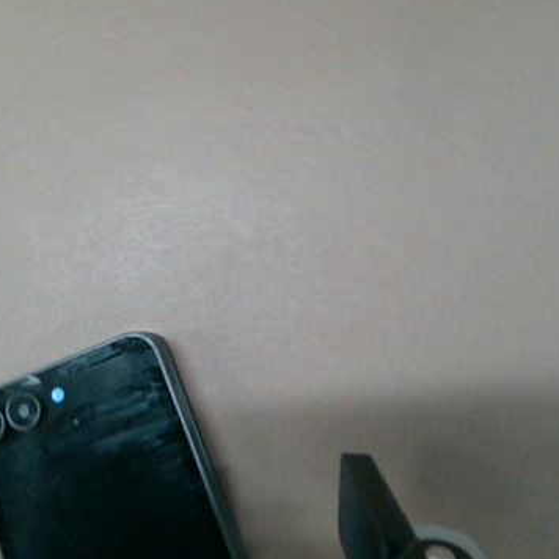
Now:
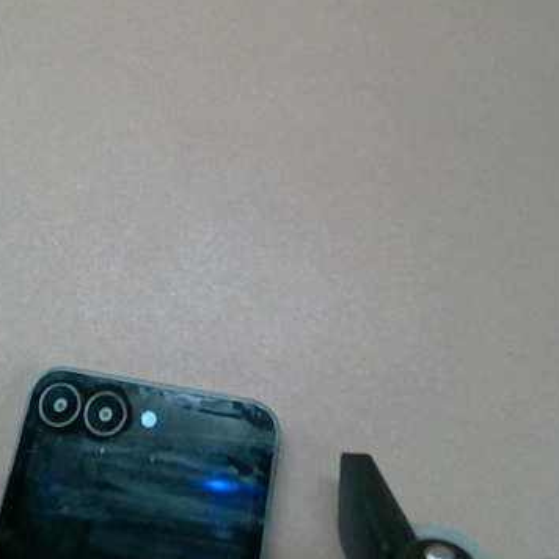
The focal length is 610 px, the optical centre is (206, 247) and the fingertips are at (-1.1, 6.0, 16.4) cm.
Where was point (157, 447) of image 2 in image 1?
[74, 411]
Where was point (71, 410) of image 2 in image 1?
out of view
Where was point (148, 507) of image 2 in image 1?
[93, 457]
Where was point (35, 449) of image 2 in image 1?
out of view
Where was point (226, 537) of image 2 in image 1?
[159, 444]
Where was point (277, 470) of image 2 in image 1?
[174, 379]
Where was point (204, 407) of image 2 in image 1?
[92, 361]
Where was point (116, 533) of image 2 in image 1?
[79, 487]
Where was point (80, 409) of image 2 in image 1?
[4, 418]
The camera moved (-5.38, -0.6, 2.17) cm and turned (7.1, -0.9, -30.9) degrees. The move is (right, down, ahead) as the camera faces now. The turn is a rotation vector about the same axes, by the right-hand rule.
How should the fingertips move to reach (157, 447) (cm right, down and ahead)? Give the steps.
In image 1: (74, 411)
Lens distortion: small
Corrected for the turn = (74, 411) rotated by (-7.1, 0.9, 30.9) degrees = (-8, 398)
Disparity in x = -8 - 157 = -165 px
Pixels from centre = -8 - 206 = -214 px
Depth = (focal length × move right - pixels from centre × move ahead) / disparity = (610 × (-5.38) - (-214) × 2.17) / (-165) = (-3281.8 - (-464.38)) / (-165) = -2817.42 / (-165) = 17.1 cm
Right of the camera = (x - centre x) × depth / focal length = (157 - 206) × 17.1 / 610 = -1.4 cm
Down from the camera = (y - centre y) × depth / focal length = (447 - 247) × 17.1 / 610 = 5.6 cm
Offset = (right, down, depth) - fingertips = (-1.4, 5.6, 17.1) - (-1.1, 6.0, 16.4) = (-0.3, -0.4, 0.7) cm
Between the fingers? maybe
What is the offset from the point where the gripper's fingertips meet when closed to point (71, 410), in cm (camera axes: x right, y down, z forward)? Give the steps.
In image 1: out of view, so can't triangulate
Estimated depth ≈ 17.4 cm
Right of the camera = (x - centre x) × depth / focal length = (71 - 206) × 17.4 / 610 = -3.9 cm
Down from the camera = (y - centre y) × depth / focal length = (410 - 247) × 17.4 / 610 = 4.6 cm
Offset = (right, down, depth) - fingertips = (-3.9, 4.6, 17.4) - (-1.1, 6.0, 16.4) = (-2.8, -1.4, 1.0) cm
Between the fingers? maybe
